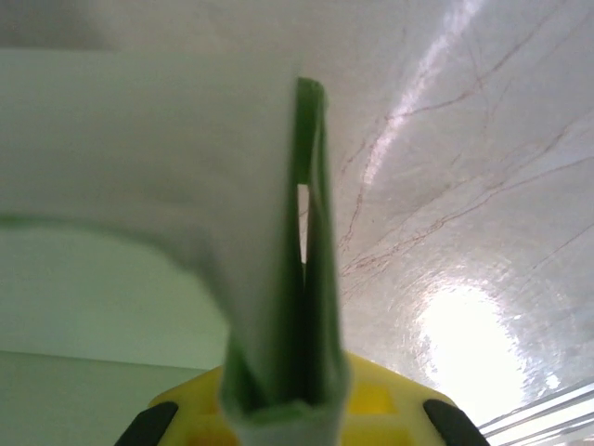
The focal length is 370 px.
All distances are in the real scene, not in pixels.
1. Can you measure the point at <55, 191> to the point at <398, 204>?
Around 90 millimetres
2. The point at <532, 114> closer than the point at <381, 361>?
Yes
3. Tell me if the point at <432, 190> is nearer to the camera than 200 millimetres.
Yes
4. I'd like the distance from the camera to the point at <55, 191>.
Around 95 millimetres
5. Give me the depth of the point at <398, 204>.
Around 94 millimetres
